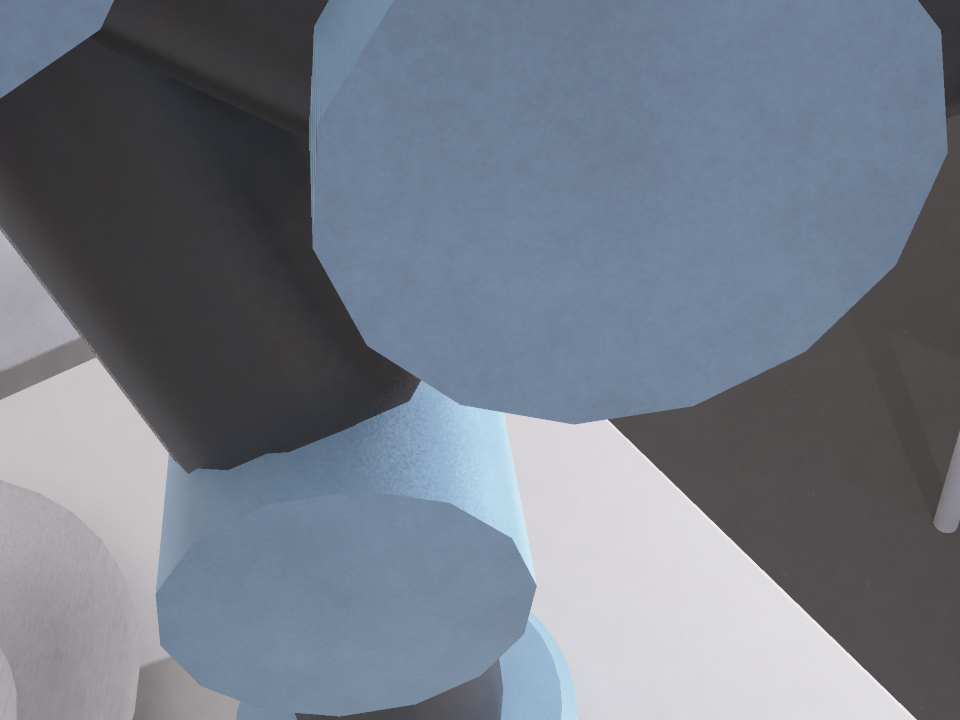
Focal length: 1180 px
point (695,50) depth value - 12.6 centimeters
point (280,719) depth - 33.6 centimeters
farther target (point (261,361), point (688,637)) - point (688,637)
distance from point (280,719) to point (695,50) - 26.3 centimeters
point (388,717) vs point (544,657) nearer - point (388,717)
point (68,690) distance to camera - 37.6 centimeters
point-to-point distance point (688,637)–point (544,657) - 6.4 centimeters
